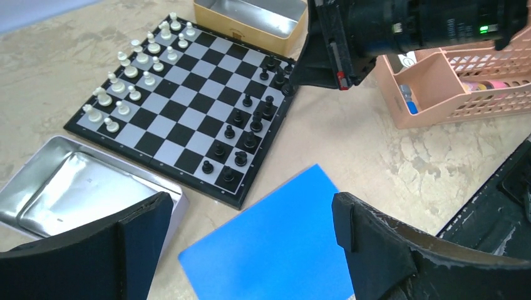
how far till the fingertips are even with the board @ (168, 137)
Approx. 8 in.
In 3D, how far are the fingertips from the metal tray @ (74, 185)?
Roughly 13 in.
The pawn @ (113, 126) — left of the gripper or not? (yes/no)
yes
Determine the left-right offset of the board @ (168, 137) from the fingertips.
That's 5 in to the left.
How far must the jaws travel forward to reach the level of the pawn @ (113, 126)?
8 in.
